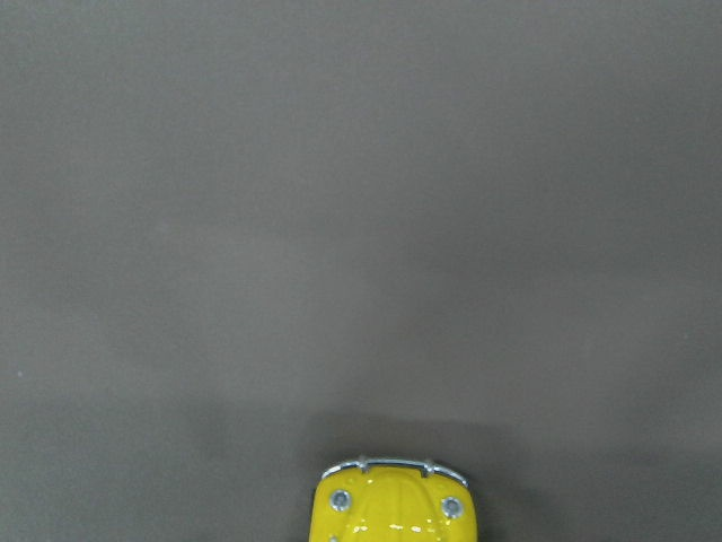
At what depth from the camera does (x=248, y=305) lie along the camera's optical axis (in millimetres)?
157

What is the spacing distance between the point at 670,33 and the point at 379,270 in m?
0.106

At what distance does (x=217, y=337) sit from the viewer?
159 mm

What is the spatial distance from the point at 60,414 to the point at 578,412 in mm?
162

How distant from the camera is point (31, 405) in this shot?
0.161 m

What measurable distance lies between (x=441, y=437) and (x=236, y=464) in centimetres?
6.5

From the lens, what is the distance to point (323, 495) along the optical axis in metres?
0.147

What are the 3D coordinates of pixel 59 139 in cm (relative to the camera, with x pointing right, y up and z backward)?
(-8.6, 3.8, -14.8)

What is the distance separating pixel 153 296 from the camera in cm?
15.6

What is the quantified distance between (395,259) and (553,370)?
6.1 cm

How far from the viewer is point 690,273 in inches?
6.25

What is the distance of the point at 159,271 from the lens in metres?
0.155

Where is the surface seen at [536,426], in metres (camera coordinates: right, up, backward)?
(0.055, -0.048, -0.166)

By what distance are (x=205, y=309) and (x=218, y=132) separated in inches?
2.05

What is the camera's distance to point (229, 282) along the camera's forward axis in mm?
156

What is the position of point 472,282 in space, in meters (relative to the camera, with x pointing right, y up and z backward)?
(0.033, -0.003, -0.158)

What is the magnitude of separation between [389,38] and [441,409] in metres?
0.111

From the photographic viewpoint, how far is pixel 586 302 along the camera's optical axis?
160 mm
